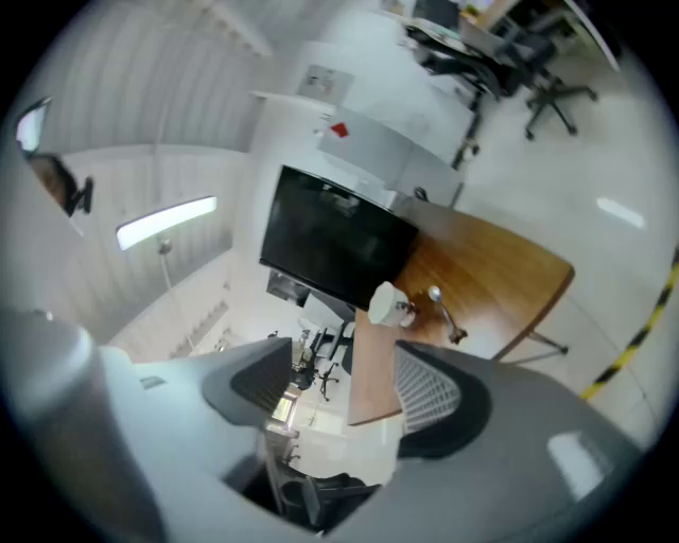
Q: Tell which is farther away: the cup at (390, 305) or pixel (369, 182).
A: pixel (369, 182)
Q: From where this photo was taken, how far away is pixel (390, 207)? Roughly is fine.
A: 39 in
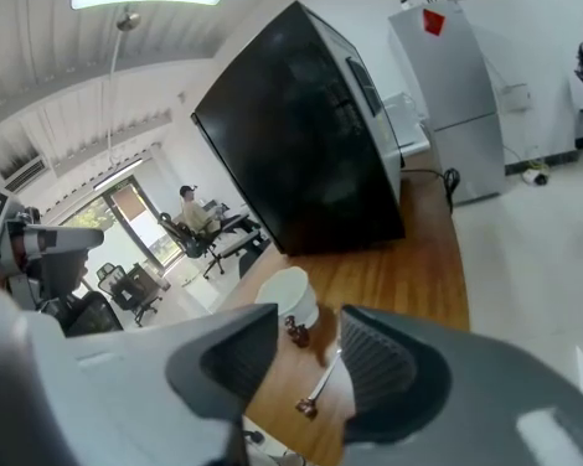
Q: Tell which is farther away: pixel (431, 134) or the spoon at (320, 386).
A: pixel (431, 134)
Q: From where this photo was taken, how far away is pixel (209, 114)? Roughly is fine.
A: 14 in
